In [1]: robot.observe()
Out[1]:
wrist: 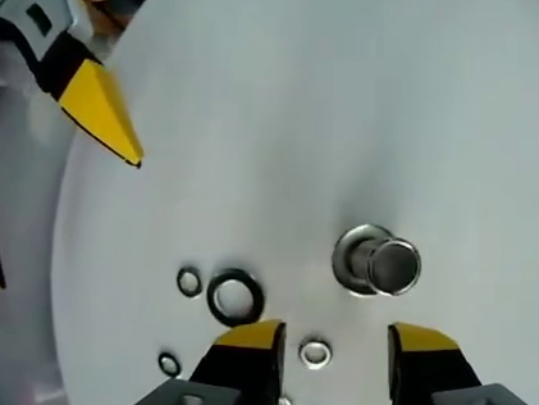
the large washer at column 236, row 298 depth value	14.6 centimeters
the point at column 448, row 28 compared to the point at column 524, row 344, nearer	the point at column 524, row 344
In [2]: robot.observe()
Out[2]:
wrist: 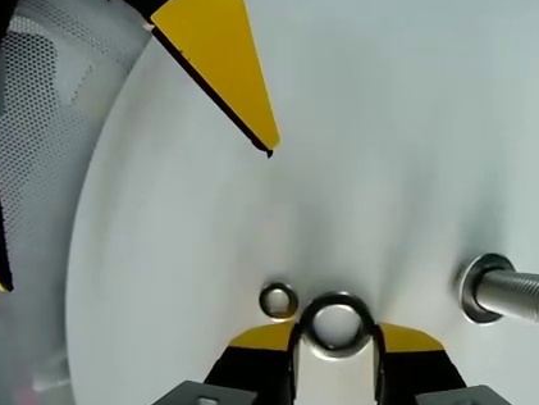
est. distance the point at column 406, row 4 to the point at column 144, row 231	22.7 centimeters
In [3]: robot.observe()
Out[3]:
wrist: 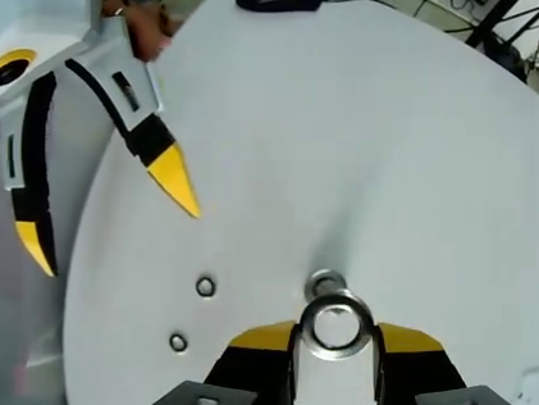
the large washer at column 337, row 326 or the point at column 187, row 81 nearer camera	the large washer at column 337, row 326
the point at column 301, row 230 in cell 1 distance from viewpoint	14.5 centimeters
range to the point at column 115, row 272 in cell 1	16.7 centimeters
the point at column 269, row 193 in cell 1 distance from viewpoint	15.2 centimeters
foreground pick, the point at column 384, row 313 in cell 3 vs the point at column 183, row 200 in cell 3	the point at column 183, row 200 in cell 3
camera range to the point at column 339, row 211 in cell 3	23.1 centimeters
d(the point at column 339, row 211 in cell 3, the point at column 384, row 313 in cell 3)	10.2 centimeters
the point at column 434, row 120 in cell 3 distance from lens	24.5 centimeters
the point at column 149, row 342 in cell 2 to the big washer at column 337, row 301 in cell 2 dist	11.4 centimeters
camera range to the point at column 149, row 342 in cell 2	13.7 centimeters
